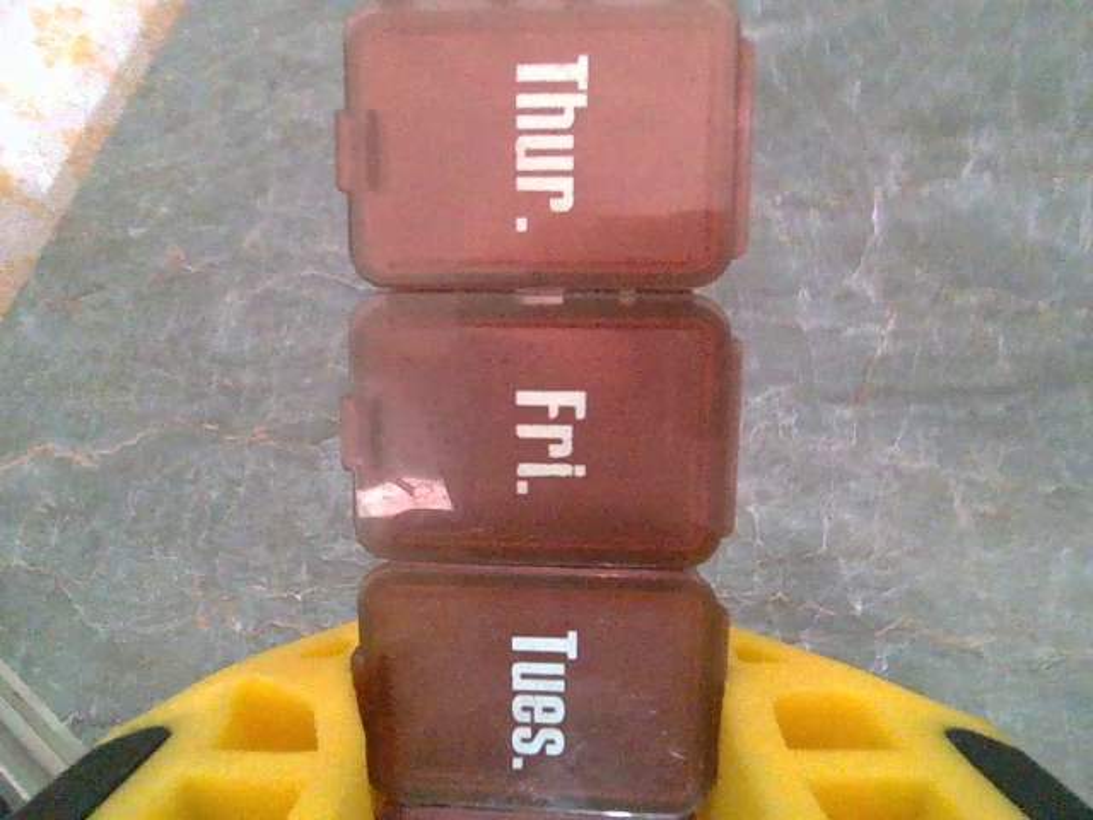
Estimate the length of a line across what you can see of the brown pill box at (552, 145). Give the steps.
Real span: about 4.0 cm
Edges: (337, 145), (748, 145)
Apparent span = 748 - 337 = 411 px
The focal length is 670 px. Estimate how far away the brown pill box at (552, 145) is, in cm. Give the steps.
Distance from the camera = focal length * real span / apparent span = 670 * 4.0 / 411 = 6.5 cm
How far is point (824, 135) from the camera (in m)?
0.292
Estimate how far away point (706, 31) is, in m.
0.062
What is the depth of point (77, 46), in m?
0.594
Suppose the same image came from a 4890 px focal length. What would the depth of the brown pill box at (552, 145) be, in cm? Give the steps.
Distance from the camera = focal length * real span / apparent span = 4890 * 4.0 / 411 = 47.6 cm
